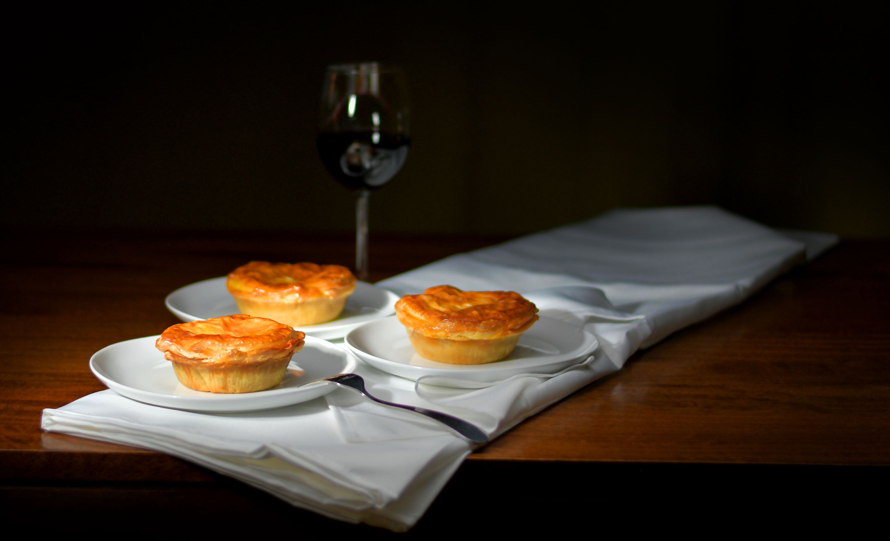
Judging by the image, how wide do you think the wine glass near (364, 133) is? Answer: 3.6 inches.
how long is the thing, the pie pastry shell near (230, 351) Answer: 3.6 inches.
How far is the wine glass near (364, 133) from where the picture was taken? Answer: 41.3 inches.
